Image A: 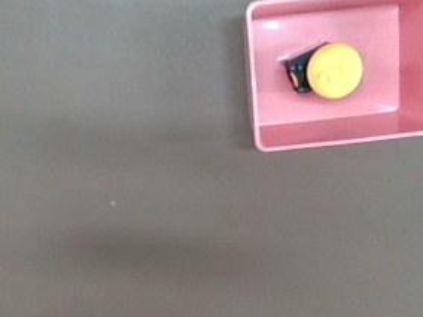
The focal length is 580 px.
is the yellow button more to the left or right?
right
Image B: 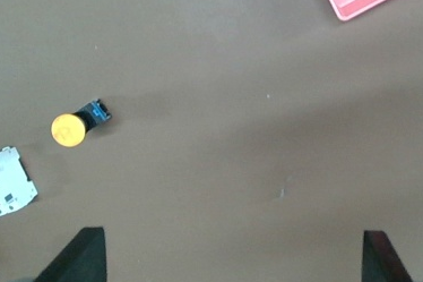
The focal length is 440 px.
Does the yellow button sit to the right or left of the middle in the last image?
left
